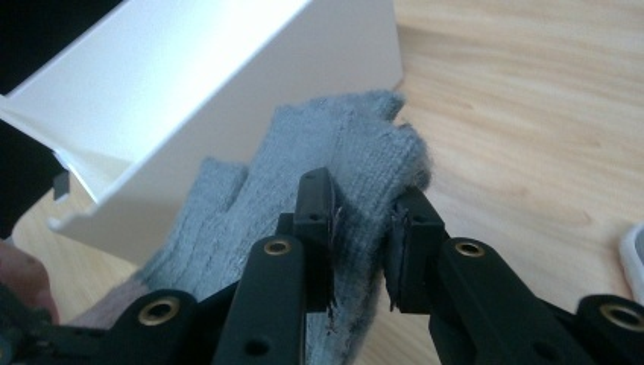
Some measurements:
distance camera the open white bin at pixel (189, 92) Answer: roughly 39.4 centimeters
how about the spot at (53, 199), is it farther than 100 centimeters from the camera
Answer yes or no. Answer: no
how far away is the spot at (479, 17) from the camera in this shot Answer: roughly 36.0 centimeters
